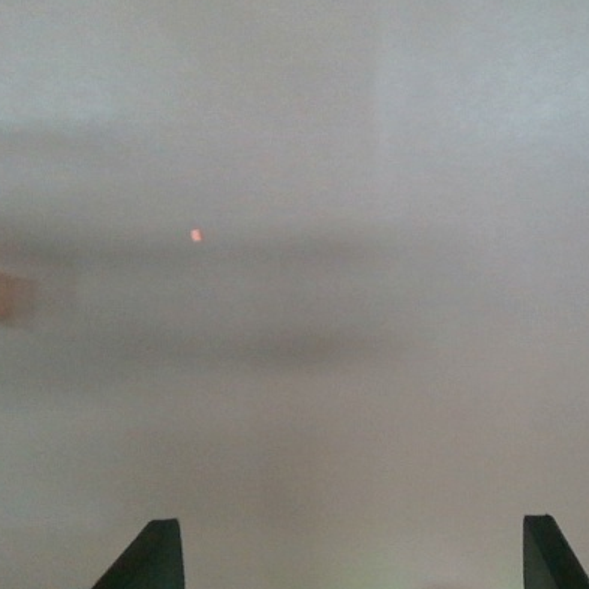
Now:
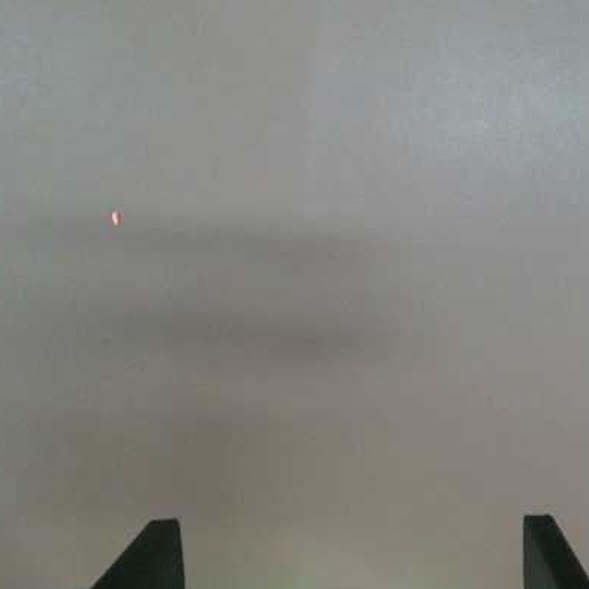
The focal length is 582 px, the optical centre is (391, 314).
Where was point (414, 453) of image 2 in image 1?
[502, 443]
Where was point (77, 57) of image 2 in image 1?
[150, 84]
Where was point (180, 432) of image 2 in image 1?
[271, 437]
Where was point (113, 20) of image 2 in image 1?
[182, 44]
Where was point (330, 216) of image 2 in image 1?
[404, 214]
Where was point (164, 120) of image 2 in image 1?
[236, 136]
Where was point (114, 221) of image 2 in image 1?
[195, 237]
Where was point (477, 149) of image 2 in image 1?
[546, 133]
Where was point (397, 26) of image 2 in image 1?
[458, 19]
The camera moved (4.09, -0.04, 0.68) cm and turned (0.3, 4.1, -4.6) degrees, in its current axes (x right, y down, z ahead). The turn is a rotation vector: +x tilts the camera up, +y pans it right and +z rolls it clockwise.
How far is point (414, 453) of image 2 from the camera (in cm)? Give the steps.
Match in image 1: (502, 443)
Lens distortion: small
Corrected for the turn = (502, 443) rotated by (-0.3, -4.1, 4.6) degrees = (449, 452)
Disparity in x = 449 - 414 = 35 px
Pixels from centre = 449 - 391 = 58 px
Depth = (focal length * move right - pixels from centre * move ahead) / disparity = (582 * 4.09 - 58 * 0.68) / 35 = (2380.38 - 39.44) / 35 = 2340.94 / 35 = 66.9 cm
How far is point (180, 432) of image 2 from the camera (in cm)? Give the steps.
Match in image 1: (271, 437)
Lens distortion: small
Corrected for the turn = (271, 437) rotated by (-0.3, -4.1, 4.6) degrees = (217, 431)
Disparity in x = 217 - 180 = 37 px
Pixels from centre = 217 - 391 = -174 px
Depth = (focal length * move right - pixels from centre * move ahead) / disparity = (582 * 4.09 - (-174) * 0.68) / 37 = (2380.38 - (-118.32)) / 37 = 2498.7 / 37 = 67.5 cm
